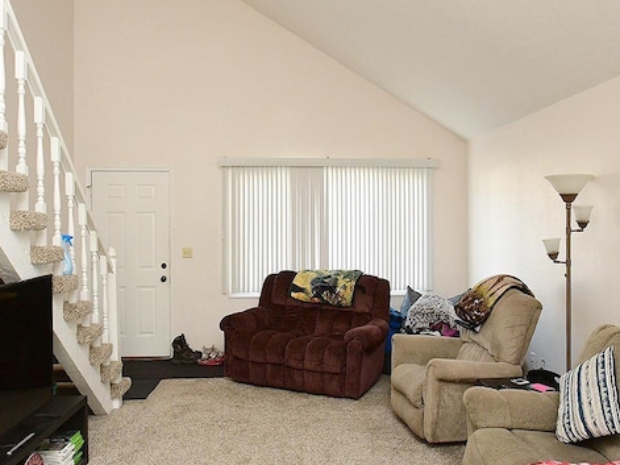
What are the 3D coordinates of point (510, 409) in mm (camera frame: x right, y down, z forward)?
(912, 804, 2621)

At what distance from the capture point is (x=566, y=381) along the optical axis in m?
2.62

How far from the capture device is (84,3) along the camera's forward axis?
20.3 feet

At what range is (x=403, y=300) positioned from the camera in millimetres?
5837

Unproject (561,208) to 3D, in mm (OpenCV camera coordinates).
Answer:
(1649, -155, 3787)

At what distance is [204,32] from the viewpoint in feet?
20.3

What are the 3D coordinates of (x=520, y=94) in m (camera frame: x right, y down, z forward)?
(1.48, -0.97, 4.08)

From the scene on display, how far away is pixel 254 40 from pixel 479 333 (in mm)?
3917

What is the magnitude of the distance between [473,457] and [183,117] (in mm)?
4740

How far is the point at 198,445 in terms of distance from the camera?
3.59 meters

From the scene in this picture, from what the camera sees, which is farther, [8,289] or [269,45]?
[269,45]

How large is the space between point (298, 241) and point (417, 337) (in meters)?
2.19

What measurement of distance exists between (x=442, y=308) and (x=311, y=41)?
3025 millimetres

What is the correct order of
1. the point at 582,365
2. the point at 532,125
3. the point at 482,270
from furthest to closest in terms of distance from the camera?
the point at 482,270
the point at 532,125
the point at 582,365

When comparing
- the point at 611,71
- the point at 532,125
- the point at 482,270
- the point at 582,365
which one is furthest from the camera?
the point at 482,270

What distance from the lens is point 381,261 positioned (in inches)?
244

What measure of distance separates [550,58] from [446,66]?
3.49ft

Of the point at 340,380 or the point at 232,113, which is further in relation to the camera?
the point at 232,113

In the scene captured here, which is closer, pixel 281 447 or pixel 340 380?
pixel 281 447

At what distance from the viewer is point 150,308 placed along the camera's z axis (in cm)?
615

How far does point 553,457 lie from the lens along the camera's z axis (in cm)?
228

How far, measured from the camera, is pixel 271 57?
6.19 metres

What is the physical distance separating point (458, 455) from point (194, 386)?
2464mm
